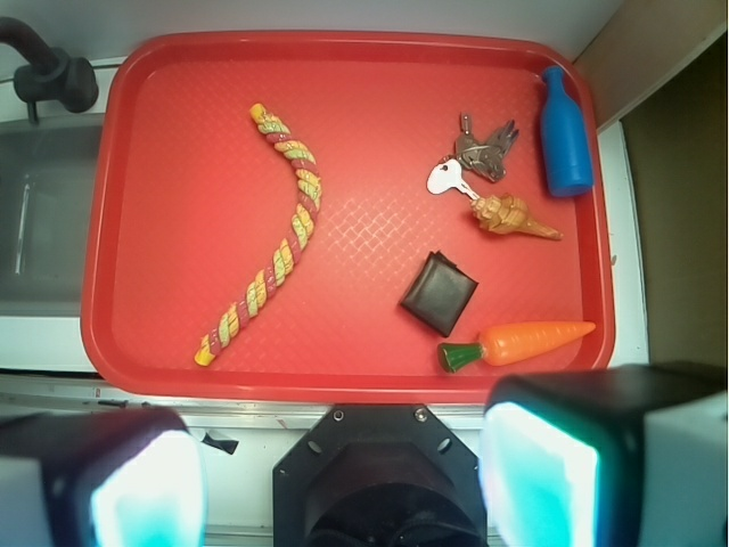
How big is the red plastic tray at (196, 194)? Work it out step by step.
Real size ≈ 40.9 cm
Edges: (92, 214), (605, 220)
Size in pixels = √((605 - 92)² + (220 - 214)²) = 513 px
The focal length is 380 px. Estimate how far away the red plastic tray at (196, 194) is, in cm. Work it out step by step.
Distance = focal length × real size / size in pixels = 380 × 40.9 / 513 = 30.3 cm
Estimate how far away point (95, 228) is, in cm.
29.0
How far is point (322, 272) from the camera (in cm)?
29.5
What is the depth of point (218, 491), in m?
0.28
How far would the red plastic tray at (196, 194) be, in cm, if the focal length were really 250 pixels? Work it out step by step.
Distance = focal length × real size / size in pixels = 250 × 40.9 / 513 = 19.9 cm
